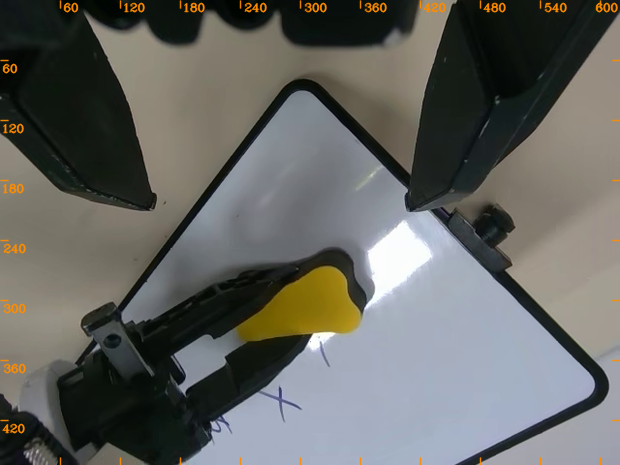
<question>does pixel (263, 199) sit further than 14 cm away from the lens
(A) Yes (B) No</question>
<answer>(A)</answer>
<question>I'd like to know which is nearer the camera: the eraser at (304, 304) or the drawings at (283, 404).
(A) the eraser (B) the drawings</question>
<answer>(A)</answer>
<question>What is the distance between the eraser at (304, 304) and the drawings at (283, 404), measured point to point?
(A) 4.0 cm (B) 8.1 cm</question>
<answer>(B)</answer>
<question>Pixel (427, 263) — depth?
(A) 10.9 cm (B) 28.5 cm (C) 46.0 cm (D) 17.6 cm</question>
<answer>(D)</answer>
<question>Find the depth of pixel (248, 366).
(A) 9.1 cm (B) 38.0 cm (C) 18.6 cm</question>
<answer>(C)</answer>
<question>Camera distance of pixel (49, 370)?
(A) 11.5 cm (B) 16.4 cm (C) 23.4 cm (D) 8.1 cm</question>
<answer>(B)</answer>
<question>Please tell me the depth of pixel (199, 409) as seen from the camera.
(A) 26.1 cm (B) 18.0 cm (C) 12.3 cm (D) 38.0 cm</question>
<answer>(B)</answer>
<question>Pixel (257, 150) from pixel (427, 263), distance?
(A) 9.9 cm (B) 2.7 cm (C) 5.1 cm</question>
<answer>(A)</answer>
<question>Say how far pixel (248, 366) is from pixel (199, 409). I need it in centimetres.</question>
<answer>3.0 cm</answer>
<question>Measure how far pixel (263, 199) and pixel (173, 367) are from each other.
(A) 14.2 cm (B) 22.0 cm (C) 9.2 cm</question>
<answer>(C)</answer>
